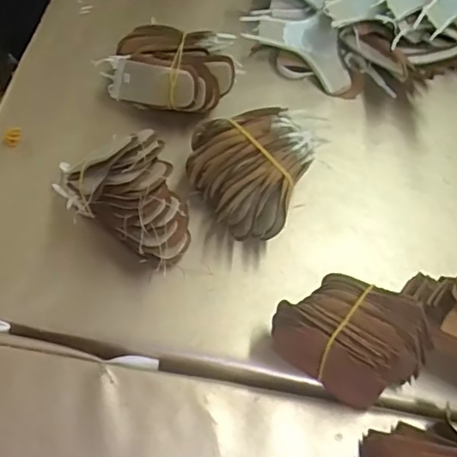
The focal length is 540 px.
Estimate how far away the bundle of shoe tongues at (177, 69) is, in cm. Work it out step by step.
Endpoints: (103, 60), (236, 76)
True span ≈ 10.9 cm
Span in the image = √((236 − 103)² + (76 − 60)²) = 134 px
Distance = focal length × true span / span in the image = 540 × 10.9 / 134 = 43.9 cm
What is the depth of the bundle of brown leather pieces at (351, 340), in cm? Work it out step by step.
Endpoints: (283, 300), (399, 386)
True span ≈ 8.7 cm
Span in the image = √((399 − 283)² + (386 − 300)²) = 144 px
Distance = focal length × true span / span in the image = 540 × 8.7 / 144 = 32.6 cm
